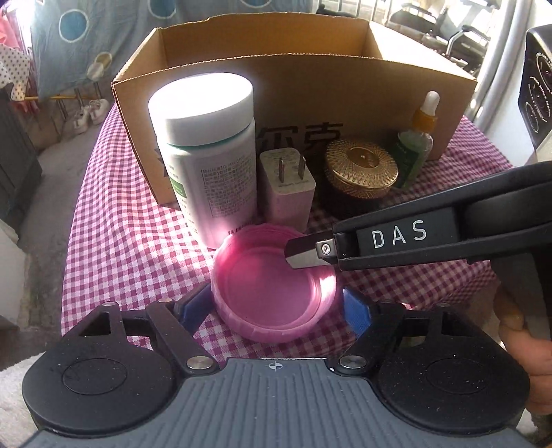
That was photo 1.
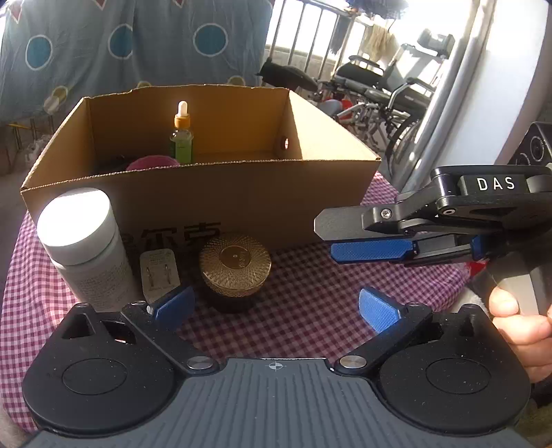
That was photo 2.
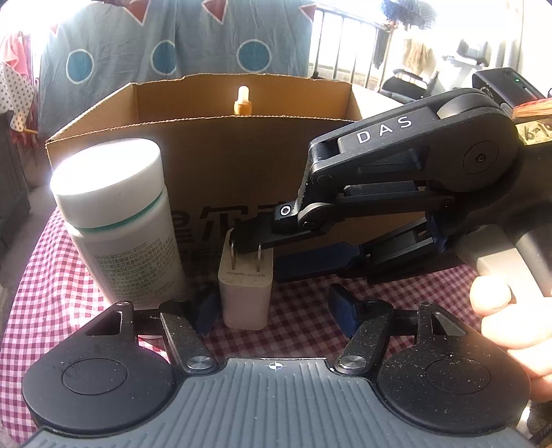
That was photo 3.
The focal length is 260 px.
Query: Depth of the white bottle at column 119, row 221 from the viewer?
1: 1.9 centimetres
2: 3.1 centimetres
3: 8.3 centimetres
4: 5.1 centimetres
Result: 3
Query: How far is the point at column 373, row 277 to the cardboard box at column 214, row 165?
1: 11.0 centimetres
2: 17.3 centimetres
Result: 1
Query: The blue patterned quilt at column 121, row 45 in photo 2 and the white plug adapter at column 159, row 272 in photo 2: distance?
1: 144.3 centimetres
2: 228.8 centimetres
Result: 1
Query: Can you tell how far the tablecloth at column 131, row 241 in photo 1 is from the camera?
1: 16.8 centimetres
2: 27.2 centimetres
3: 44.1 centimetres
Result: 1
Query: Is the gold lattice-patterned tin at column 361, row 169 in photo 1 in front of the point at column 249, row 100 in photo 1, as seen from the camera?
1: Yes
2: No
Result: 2
